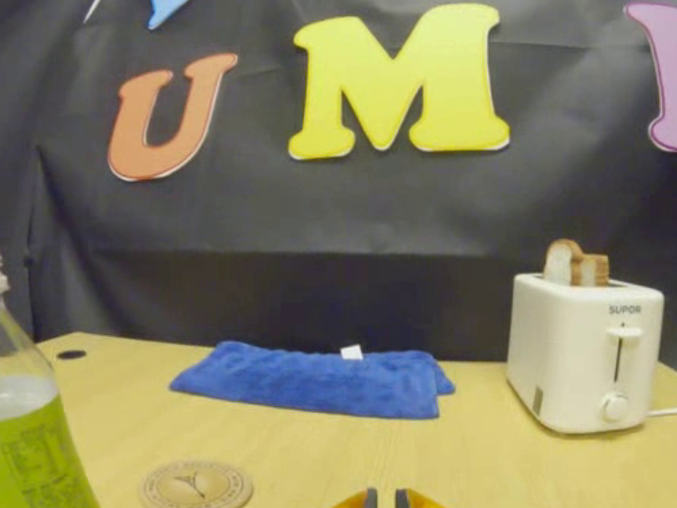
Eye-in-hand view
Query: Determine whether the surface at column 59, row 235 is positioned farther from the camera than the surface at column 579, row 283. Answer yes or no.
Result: yes
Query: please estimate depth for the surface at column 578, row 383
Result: 345 mm
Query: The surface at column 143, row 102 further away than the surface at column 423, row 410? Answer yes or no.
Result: yes
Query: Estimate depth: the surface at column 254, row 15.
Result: 762 mm
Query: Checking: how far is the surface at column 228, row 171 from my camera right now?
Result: 742 mm
